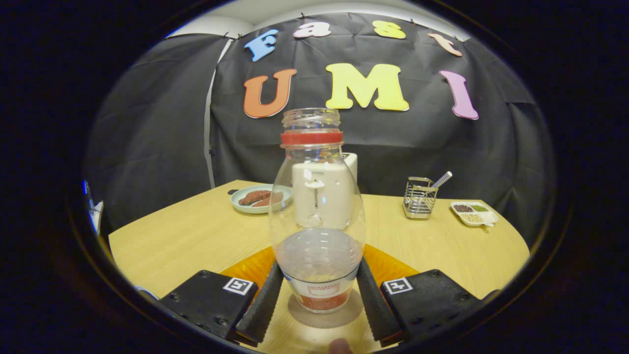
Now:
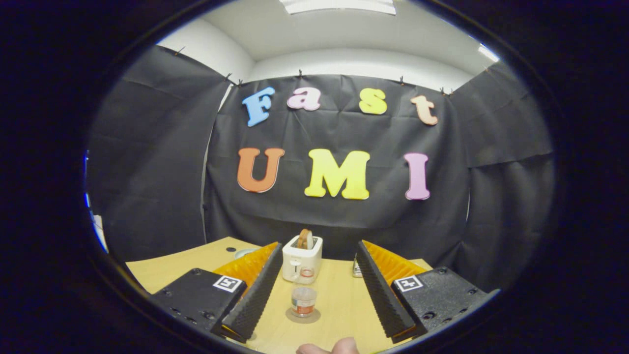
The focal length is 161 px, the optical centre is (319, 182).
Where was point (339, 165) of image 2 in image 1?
[365, 75]
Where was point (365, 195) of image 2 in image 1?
[405, 107]
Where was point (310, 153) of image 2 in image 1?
[328, 67]
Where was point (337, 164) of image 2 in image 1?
[362, 75]
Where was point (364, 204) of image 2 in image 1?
[404, 118]
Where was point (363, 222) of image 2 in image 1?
[406, 140]
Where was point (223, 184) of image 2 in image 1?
[228, 118]
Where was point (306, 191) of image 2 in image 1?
[328, 104]
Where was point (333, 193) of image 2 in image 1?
[363, 104]
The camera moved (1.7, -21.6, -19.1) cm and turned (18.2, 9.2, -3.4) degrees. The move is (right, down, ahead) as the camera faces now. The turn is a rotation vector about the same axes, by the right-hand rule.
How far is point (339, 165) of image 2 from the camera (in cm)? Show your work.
Same point in image 1: (365, 75)
Lens distortion: too large to triangulate
Estimated depth ≈ 88.0 cm
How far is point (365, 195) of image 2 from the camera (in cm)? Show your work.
Same point in image 1: (405, 107)
Lens distortion: too large to triangulate
Estimated depth ≈ 81.5 cm
